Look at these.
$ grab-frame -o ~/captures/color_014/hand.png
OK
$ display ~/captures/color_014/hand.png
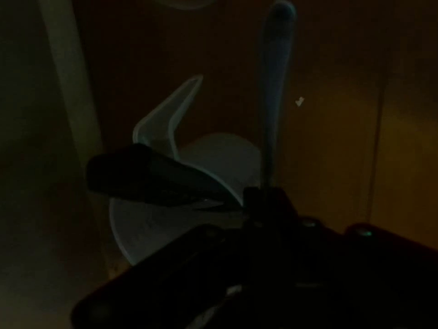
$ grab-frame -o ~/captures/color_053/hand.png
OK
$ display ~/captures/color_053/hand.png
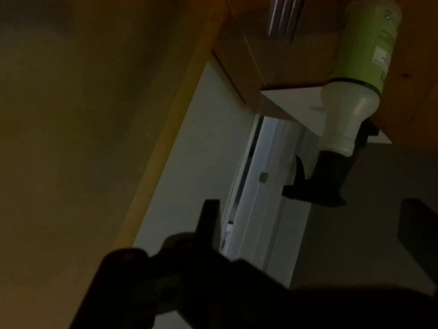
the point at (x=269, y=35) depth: 20.5 inches
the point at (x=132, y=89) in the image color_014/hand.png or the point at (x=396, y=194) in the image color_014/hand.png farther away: The point at (x=132, y=89) in the image color_014/hand.png
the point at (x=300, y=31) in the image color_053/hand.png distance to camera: 19.0 inches
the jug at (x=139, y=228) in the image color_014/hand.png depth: 11.8 inches
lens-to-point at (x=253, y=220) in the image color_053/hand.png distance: 63.0 inches
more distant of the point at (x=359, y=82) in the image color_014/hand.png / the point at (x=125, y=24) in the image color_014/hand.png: The point at (x=125, y=24) in the image color_014/hand.png
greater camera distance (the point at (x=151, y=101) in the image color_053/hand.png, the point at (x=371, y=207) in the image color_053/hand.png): The point at (x=371, y=207) in the image color_053/hand.png
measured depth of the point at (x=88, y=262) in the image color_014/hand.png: 15.6 inches
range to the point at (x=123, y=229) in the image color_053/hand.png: 16.4 inches
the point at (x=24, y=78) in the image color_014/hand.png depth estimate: 12.2 inches
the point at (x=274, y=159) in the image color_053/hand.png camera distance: 64.6 inches
